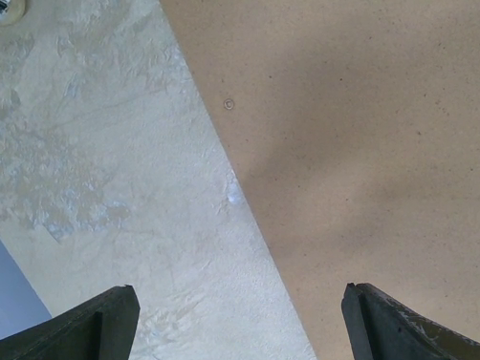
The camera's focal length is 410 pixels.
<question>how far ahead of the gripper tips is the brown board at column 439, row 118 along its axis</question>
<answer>6.3 centimeters</answer>
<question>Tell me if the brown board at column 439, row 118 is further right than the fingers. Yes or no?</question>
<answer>yes</answer>
